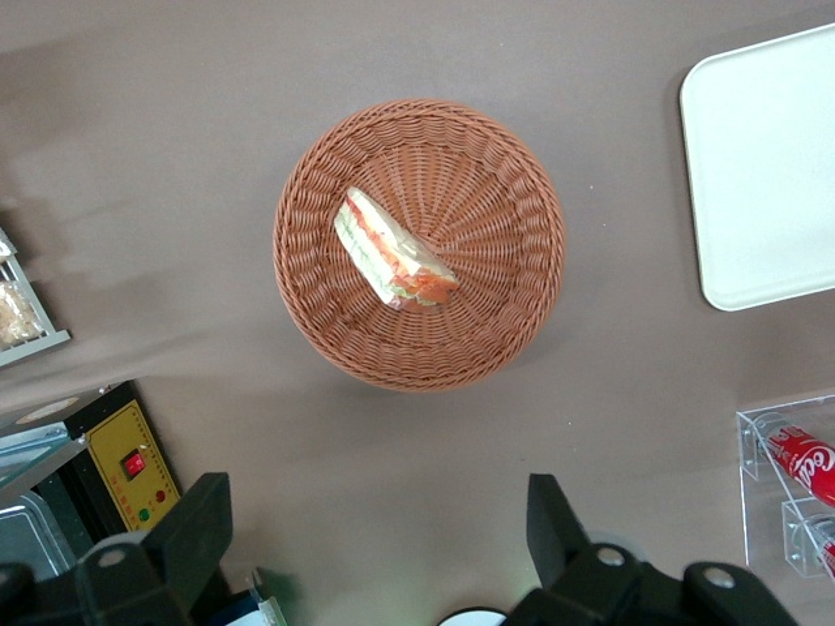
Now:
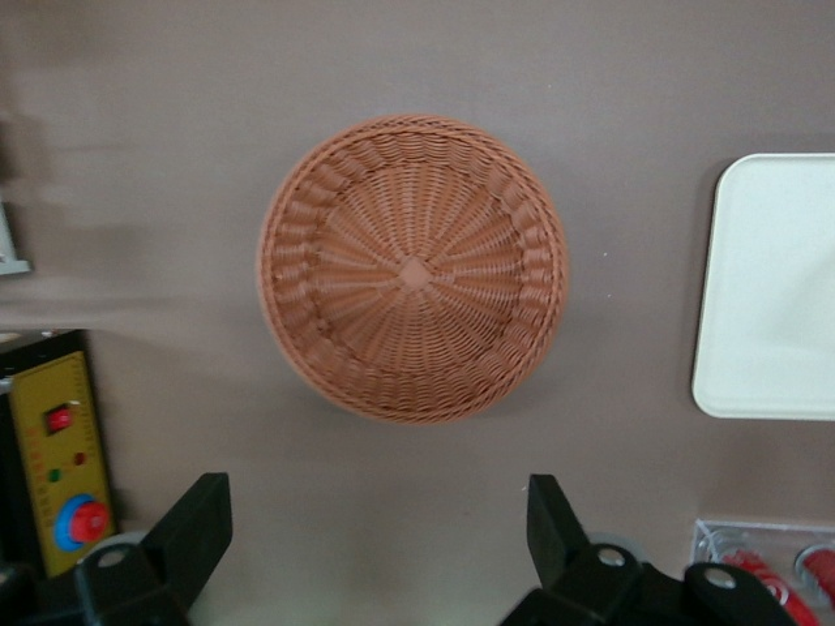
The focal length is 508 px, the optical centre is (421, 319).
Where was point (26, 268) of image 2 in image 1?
[66, 336]
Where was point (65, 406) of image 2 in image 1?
[136, 451]
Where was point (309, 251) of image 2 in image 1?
[319, 254]
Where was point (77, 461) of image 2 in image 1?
[159, 498]
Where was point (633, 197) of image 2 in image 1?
[604, 127]
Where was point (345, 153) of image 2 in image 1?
[330, 155]
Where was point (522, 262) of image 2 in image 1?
[517, 214]
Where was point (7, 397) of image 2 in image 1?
[87, 452]
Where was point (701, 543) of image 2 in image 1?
[746, 431]
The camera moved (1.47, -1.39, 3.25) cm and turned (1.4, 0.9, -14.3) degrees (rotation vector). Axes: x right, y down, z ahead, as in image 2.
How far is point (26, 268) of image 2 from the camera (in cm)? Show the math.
Same point in image 1: (66, 336)
Lens distortion: small
With the camera's turn undone = (66, 336) rotated by (-1.4, -0.9, 14.3) degrees = (60, 258)
Parallax in x = 60 - 26 = 34 px
Pixels from centre = 60 - 421 = -361 px
Depth = (focal length * move right - pixels from centre * move ahead) / parallax = (508 * 1.47 - (-361) * 3.25) / 34 = (746.76 - (-1173.25)) / 34 = 1920.01 / 34 = 56.5 cm
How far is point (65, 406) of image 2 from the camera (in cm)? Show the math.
Same point in image 1: (136, 451)
Lens distortion: small
With the camera's turn undone = (136, 451) rotated by (-1.4, -0.9, 14.3) degrees = (98, 389)
Parallax in x = 98 - 65 = 33 px
Pixels from centre = 98 - 421 = -323 px
Depth = (focal length * move right - pixels from centre * move ahead) / parallax = (508 * 1.47 - (-323) * 3.25) / 33 = (746.76 - (-1049.75)) / 33 = 1796.51 / 33 = 54.4 cm
